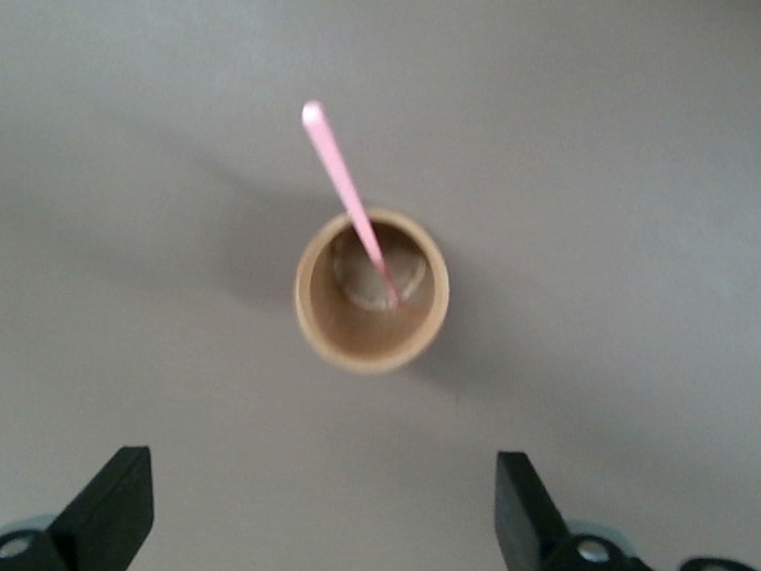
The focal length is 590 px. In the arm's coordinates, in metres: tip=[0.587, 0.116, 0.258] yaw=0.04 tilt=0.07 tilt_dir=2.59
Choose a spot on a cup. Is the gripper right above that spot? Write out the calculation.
Cup: at (353, 324)
Spot straight below the gripper: (370, 307)
Gap right in the picture ≈ -0.009 m
Gap up in the picture ≈ -0.006 m
Picture right, in the arm's axes = (cos(yaw), sin(yaw)) = (cos(0.04), sin(0.04)) = (0.999, 0.040)
Picture up, in the arm's axes = (-sin(yaw), cos(yaw)) = (-0.040, 0.999)
Move = gap right × picture right + gap up × picture up = -0.009 × (0.999, 0.040) + (-0.006) × (-0.040, 0.999) = (-0.009, -0.006) m
Target = tip + move = (0.587, 0.116) + (-0.009, -0.006) = (0.578, 0.110) m
Length of the move = √((-0.009)² + (-0.006)²) = 0.011 m
Lined up (within 0.02 m)? 0.011 < 0.02, so yes
